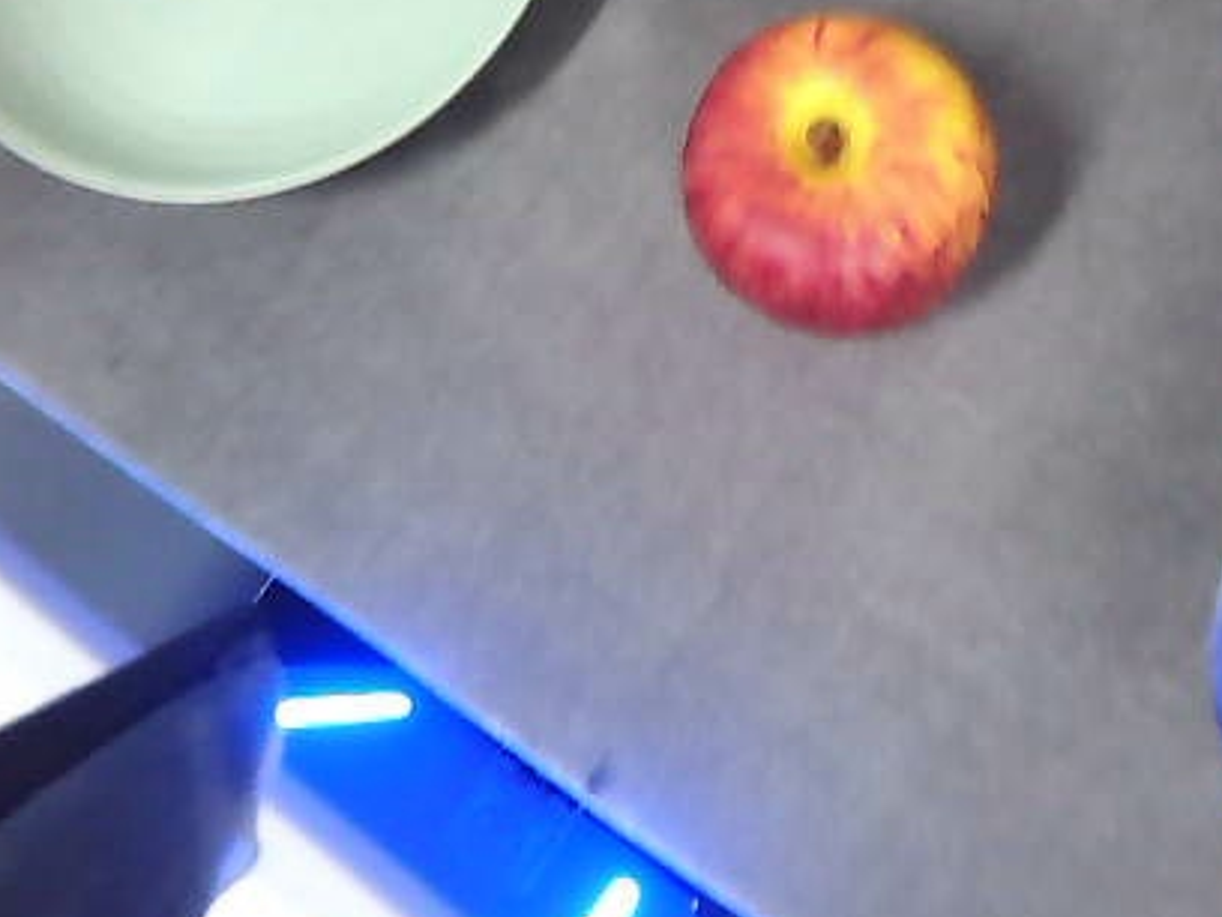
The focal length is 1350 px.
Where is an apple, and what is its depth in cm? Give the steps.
Position in the image: (840, 154)
Endpoints: (801, 324), (877, 19)
Span in pixels = √((877 - 801)² + (324 - 19)²) = 314 px
True span ≈ 6.9 cm
Distance from the camera = focal length × true span / span in pixels = 1350 × 6.9 / 314 = 29.7 cm
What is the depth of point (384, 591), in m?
0.358
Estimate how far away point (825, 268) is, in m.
0.290
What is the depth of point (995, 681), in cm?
33.4
